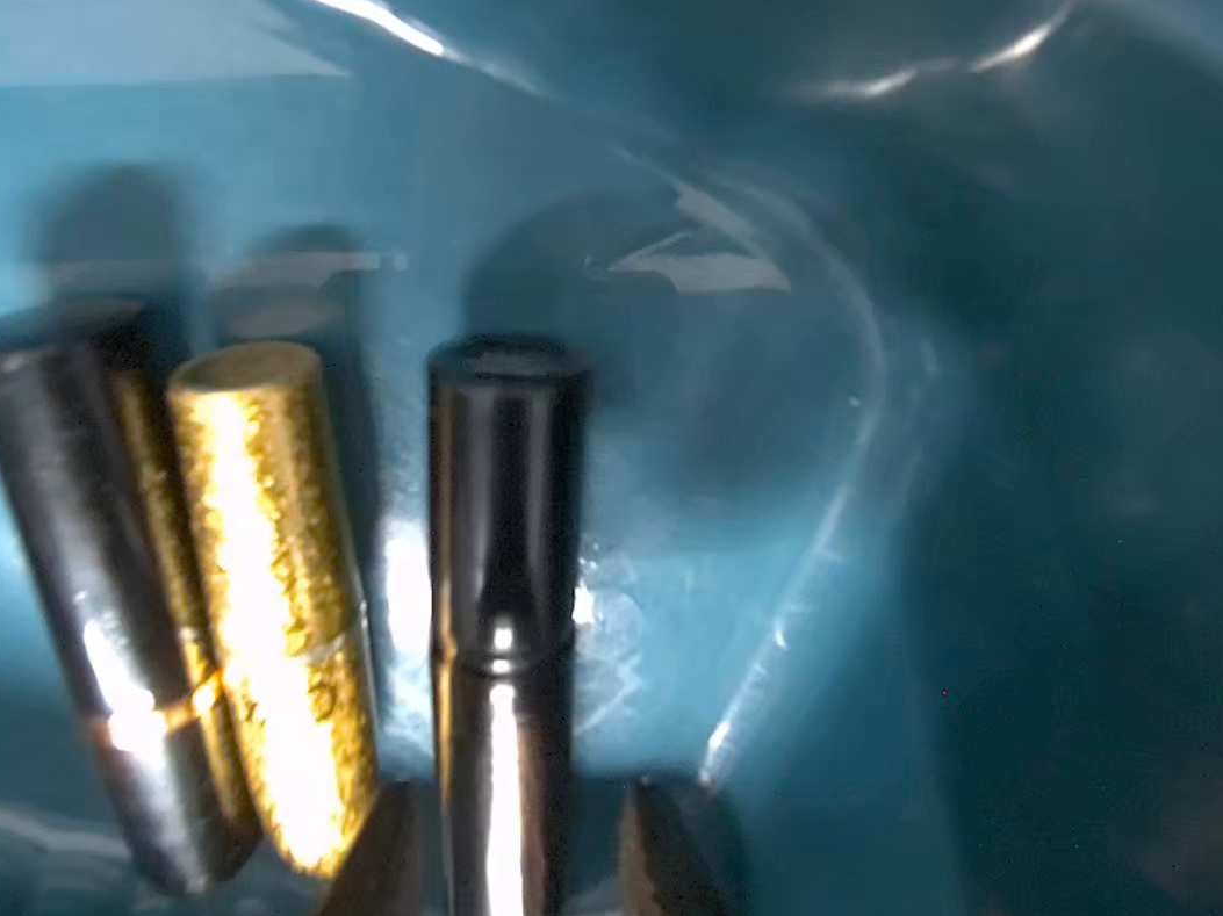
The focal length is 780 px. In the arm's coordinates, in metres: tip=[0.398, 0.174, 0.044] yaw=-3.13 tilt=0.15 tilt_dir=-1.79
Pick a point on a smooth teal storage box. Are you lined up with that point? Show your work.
Smooth teal storage box: at (56, 5)
Where the gripper would land: (540, 786)
Offset right in the image ≈ -0.054 m
Offset up in the image ≈ 0.088 m
Image right, in the arm's axes = (cos(yaw), sin(yaw)) = (cos(-3.13), sin(-3.13)) = (-1.000, -0.012)
Image up, in the arm's axes = (-sin(yaw), cos(yaw)) = (0.012, -1.000)
Move = offset right × image right + offset up × image up = -0.054 × (-1.000, -0.012) + 0.088 × (0.012, -1.000) = (0.055, -0.087) m
Target = tip + move = (0.398, 0.174) + (0.055, -0.087) = (0.453, 0.087) m
Length of the move = √(0.055² + (-0.087)²) = 0.103 m
Lined up (within 0.02 m)? 0.103 ≥ 0.02, so no
